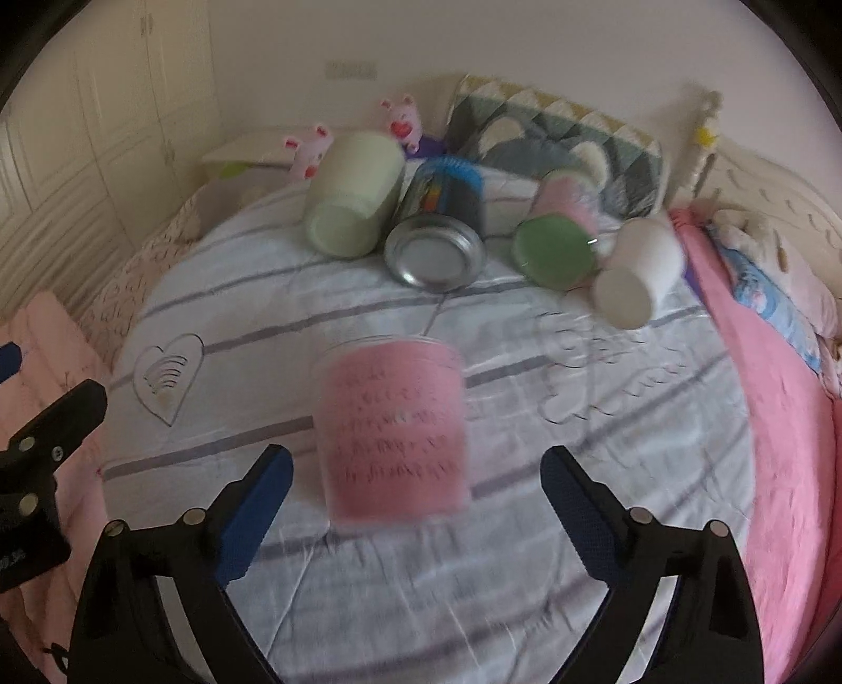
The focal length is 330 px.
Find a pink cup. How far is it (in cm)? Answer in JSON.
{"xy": [390, 402], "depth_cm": 11.3}
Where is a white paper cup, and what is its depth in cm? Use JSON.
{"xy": [644, 264], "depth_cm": 18.6}
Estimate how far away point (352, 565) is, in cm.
12.3
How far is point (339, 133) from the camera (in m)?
1.122
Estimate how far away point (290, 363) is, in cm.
18.1
